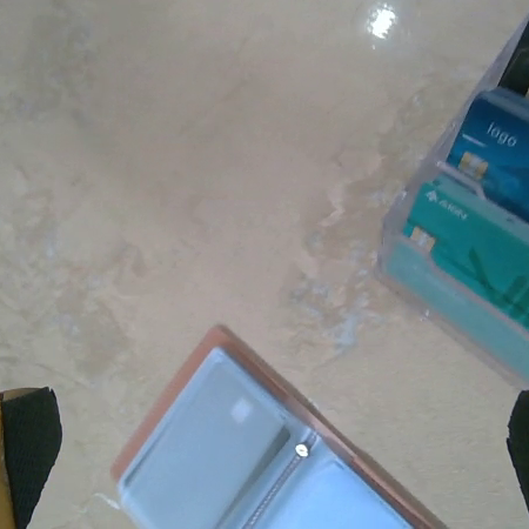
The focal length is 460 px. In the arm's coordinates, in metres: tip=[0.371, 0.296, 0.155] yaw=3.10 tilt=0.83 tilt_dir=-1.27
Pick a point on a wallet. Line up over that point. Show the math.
Wallet: pixel (246, 453)
Spot straight below the gripper: (386, 396)
Error right in the picture: about -0.069 m
Error up in the picture: about -0.028 m
Picture right, in the arm's axes = (cos(yaw), sin(yaw)) = (cos(3.10), sin(3.10)) = (-0.999, 0.042)
Picture up, in the arm's axes = (-sin(yaw), cos(yaw)) = (-0.042, -0.999)
Move = error right * picture right + error up * picture up = -0.069 * (-0.999, 0.042) + (-0.028) * (-0.042, -0.999) = (0.070, 0.025) m
New position = tip + move = (0.371, 0.296) + (0.070, 0.025) = (0.441, 0.321) m
Length of the move = sqrt(0.070^2 + 0.025^2) = 0.074 m
Lined up already (within 0.02 m)? 0.074 >= 0.02, so no
